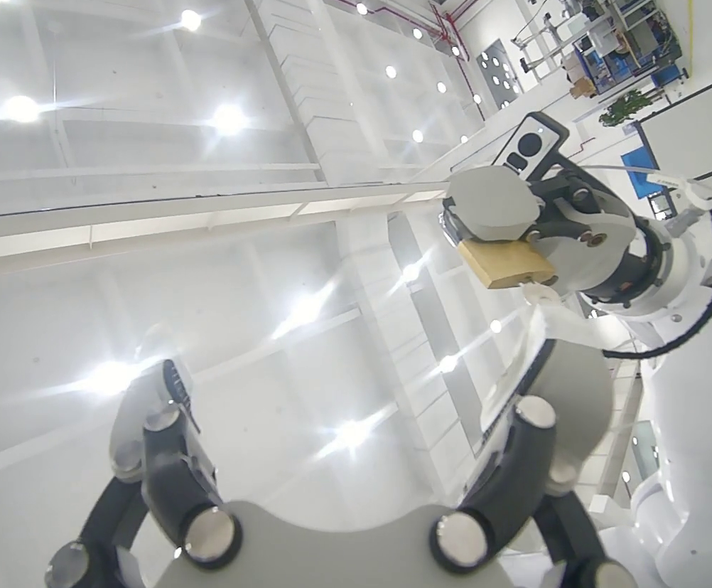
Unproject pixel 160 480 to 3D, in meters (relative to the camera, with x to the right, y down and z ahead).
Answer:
(-0.040, 0.039, 0.065)

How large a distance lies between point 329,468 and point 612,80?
552.4 centimetres

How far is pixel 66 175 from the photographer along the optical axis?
2427 mm

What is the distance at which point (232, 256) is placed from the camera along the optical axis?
10.802 feet

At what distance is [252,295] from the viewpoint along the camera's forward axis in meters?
3.31

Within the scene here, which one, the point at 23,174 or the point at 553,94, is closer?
the point at 23,174

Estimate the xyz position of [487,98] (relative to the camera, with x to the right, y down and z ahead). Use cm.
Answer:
(222.0, -328.8, 587.8)

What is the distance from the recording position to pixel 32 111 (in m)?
2.34

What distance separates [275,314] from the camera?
3405 millimetres

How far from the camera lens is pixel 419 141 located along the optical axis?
504.2cm

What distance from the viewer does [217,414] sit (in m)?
2.77

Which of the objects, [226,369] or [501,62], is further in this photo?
[501,62]

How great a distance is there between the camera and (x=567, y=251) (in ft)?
0.70

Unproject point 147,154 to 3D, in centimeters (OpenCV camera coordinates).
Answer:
(-186.9, -128.0, 289.3)

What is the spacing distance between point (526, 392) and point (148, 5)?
4.76 m

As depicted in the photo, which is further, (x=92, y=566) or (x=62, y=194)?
(x=62, y=194)

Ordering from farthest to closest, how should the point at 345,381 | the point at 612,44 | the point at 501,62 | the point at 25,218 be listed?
1. the point at 501,62
2. the point at 612,44
3. the point at 345,381
4. the point at 25,218

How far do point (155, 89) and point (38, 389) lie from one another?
2.85 m

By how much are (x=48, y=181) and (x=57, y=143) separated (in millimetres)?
335

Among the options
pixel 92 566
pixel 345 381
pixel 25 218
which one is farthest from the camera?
pixel 345 381

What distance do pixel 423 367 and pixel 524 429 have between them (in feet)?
14.11

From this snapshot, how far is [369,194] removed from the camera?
12.913 feet

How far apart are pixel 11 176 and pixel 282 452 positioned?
3117 mm
